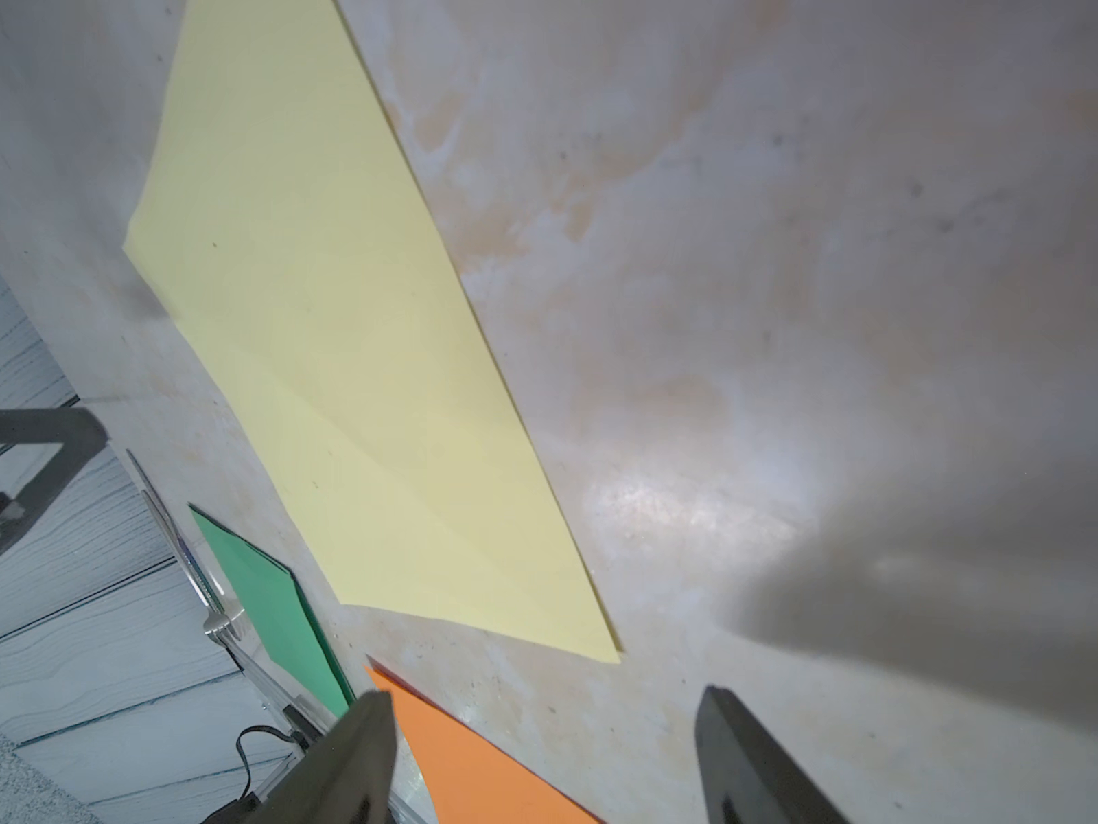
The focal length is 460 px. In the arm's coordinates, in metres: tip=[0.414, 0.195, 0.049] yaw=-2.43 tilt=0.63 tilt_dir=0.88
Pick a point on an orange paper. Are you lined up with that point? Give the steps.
Orange paper: pixel (483, 787)
Where the gripper would land, going straight down: (633, 582)
Gap right in the picture: about -0.077 m
Gap up in the picture: about -0.219 m
Picture right, in the arm's axes = (cos(yaw), sin(yaw)) = (cos(-2.43), sin(-2.43)) = (-0.757, -0.653)
Picture up, in the arm's axes = (-sin(yaw), cos(yaw)) = (0.653, -0.757)
Move = gap right * picture right + gap up * picture up = -0.077 * (-0.757, -0.653) + (-0.219) * (0.653, -0.757) = (-0.085, 0.216) m
Target = tip + move = (0.414, 0.195) + (-0.085, 0.216) = (0.329, 0.411) m
Distance to move = sqrt((-0.085)^2 + 0.216^2) = 0.232 m
Lined up (within 0.02 m)? 0.232 >= 0.02, so no
